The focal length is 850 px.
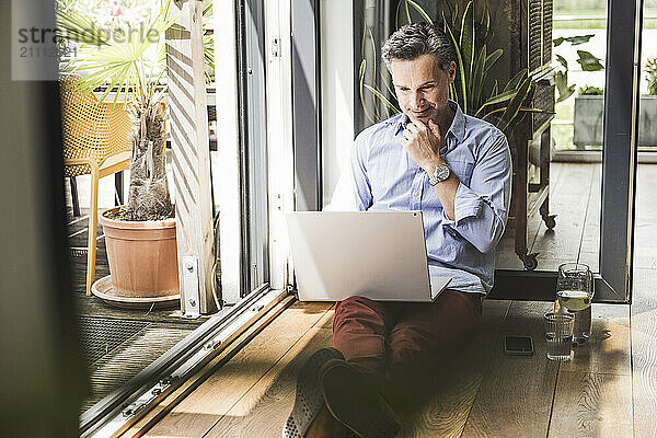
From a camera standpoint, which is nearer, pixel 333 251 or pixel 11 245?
pixel 11 245

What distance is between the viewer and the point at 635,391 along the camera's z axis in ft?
8.65

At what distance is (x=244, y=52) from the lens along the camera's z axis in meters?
3.44

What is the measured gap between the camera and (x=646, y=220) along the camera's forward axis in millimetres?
4152

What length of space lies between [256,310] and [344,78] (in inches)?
40.7

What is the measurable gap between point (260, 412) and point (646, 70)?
222 centimetres

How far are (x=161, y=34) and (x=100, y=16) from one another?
1.81 ft

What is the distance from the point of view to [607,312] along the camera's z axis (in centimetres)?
343

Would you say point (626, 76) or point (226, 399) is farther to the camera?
point (626, 76)

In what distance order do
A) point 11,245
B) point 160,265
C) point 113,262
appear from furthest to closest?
point 160,265
point 113,262
point 11,245

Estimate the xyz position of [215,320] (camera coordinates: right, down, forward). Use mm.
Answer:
(-437, 390, 3277)

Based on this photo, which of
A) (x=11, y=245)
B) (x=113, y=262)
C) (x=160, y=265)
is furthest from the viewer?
(x=160, y=265)

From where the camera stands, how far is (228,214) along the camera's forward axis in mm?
3471

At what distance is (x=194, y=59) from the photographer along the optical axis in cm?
311

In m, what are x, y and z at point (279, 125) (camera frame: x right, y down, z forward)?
(-0.21, -0.40, 3.65)

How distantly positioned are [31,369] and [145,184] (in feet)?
3.72

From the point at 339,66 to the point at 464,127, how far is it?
64 centimetres

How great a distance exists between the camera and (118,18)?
236 centimetres

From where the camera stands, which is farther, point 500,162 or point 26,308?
point 500,162

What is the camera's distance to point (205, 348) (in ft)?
9.92

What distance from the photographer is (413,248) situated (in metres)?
2.76

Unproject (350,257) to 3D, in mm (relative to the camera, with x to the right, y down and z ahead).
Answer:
(75, 129, 2824)

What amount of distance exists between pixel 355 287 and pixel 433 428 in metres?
0.65
